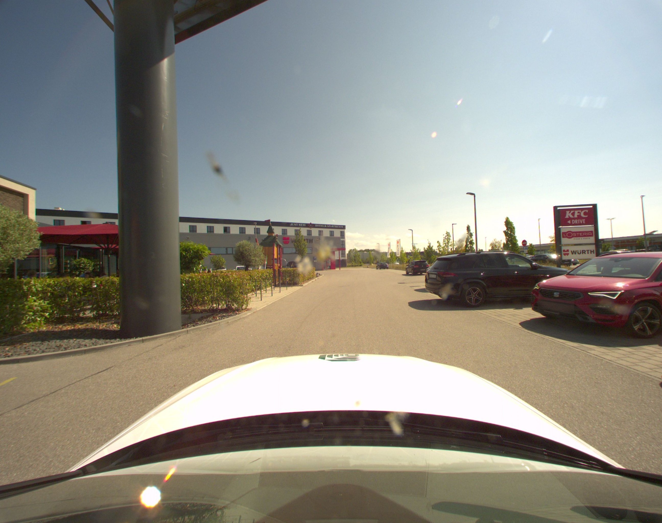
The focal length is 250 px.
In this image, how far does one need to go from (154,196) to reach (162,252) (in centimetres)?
130

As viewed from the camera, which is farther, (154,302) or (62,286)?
(62,286)

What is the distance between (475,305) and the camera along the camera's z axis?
7.86 meters

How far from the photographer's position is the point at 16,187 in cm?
1513

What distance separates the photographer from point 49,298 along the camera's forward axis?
6475 mm

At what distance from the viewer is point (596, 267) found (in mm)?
5764

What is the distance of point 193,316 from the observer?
23.9ft

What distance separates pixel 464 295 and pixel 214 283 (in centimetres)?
781

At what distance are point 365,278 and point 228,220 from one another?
192 ft

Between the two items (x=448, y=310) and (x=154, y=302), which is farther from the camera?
(x=448, y=310)

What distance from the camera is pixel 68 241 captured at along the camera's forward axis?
10.9m

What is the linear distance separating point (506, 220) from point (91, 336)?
132ft

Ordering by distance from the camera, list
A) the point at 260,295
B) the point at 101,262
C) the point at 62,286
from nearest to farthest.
the point at 62,286 < the point at 260,295 < the point at 101,262

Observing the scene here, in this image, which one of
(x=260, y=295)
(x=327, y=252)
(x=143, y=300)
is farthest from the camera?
(x=327, y=252)

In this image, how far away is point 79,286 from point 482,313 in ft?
36.5

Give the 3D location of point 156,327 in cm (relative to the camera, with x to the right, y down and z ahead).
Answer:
(-418, 155, 579)

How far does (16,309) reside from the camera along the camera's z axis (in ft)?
18.4

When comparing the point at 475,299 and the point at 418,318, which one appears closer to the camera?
the point at 418,318

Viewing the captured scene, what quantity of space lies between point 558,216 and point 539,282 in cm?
1350

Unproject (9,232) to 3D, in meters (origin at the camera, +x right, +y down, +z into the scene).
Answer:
(-7.96, -0.67, 6.05)

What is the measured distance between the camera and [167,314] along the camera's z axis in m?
5.88

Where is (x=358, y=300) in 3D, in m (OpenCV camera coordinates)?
(0.86, 1.53, 9.42)

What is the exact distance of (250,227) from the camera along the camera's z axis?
71343mm
